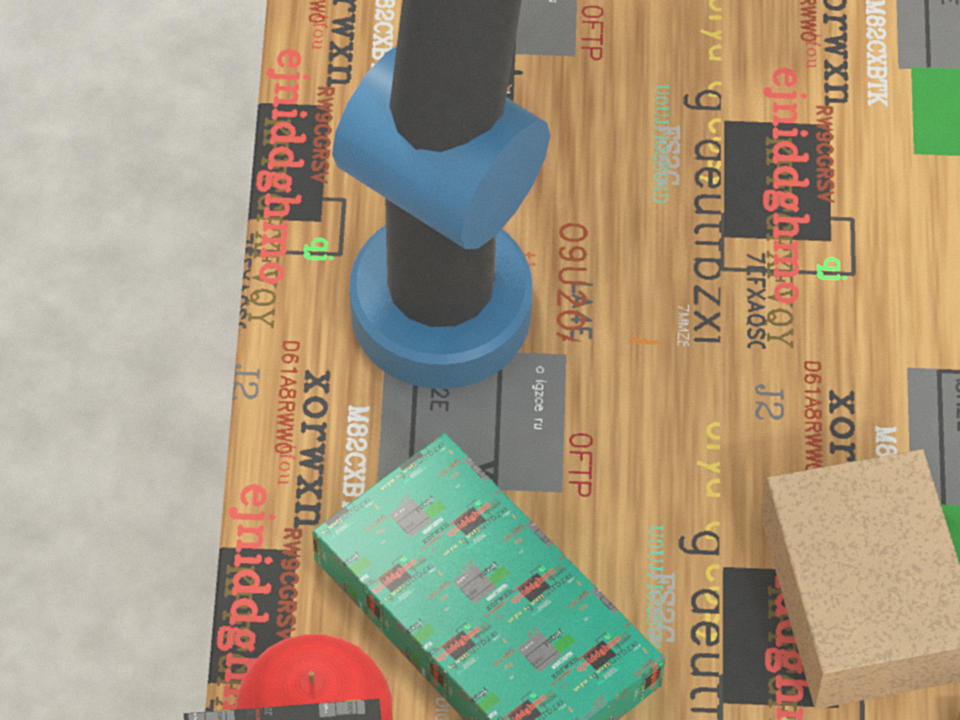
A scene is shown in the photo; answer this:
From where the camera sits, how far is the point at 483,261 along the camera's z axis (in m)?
1.853

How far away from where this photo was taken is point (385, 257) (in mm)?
1914

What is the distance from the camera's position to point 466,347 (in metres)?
1.884

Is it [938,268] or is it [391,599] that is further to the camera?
[938,268]

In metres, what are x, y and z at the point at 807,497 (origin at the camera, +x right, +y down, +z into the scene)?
(0.175, 0.074, 1.827)

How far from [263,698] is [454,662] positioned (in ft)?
0.357

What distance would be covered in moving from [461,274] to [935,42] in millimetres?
367

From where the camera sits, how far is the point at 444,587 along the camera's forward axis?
71.21 inches

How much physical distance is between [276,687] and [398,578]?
0.353 ft

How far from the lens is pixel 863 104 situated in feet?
6.602

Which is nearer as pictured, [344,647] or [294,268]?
[344,647]

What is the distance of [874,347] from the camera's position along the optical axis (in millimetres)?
1928

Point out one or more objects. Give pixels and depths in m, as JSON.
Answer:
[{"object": "box", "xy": [866, 576], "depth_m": 1.804}]

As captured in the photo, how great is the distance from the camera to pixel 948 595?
1.798 m

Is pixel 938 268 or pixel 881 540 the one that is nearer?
pixel 881 540

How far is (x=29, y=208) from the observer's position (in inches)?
119.82

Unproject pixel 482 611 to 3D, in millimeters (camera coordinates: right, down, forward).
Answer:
(1, 133, 1802)

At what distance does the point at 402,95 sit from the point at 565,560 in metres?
0.269
